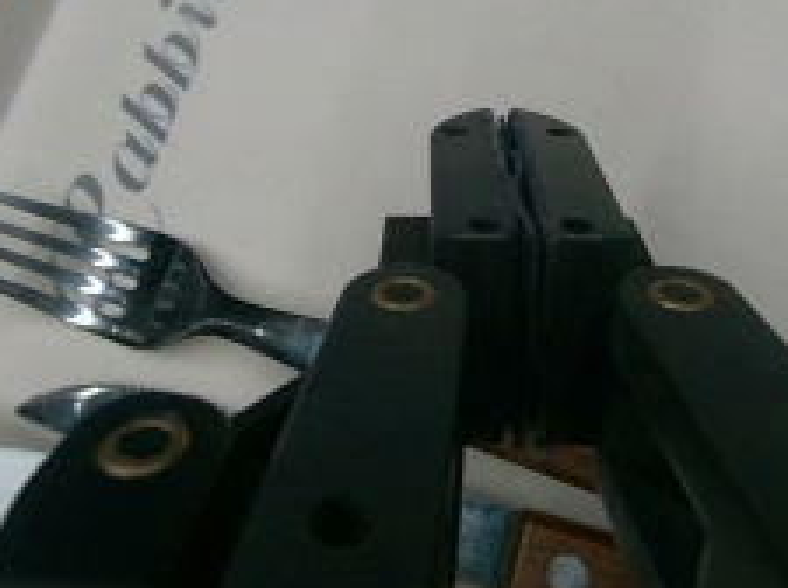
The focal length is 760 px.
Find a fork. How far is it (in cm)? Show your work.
Location: (152, 295)
Opposite edges: (112, 337), (147, 230)
Span in pixels = √((147 − 112)² + (337 − 230)²) = 113 px
Real span ≈ 2.3 cm
Distance from the camera = focal length × real span ÷ span in pixels = 760 × 2.3 ÷ 113 = 15.5 cm
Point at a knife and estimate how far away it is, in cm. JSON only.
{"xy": [537, 558], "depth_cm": 11.3}
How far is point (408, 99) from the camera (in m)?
0.156
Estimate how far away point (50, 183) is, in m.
0.176
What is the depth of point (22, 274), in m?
0.168
